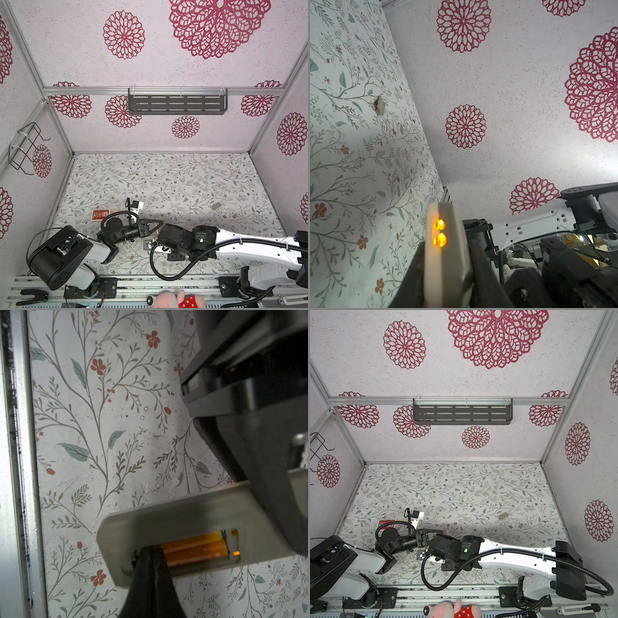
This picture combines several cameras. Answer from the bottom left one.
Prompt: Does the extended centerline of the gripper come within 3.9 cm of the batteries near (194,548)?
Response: yep

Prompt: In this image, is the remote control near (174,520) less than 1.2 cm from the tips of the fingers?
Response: nope

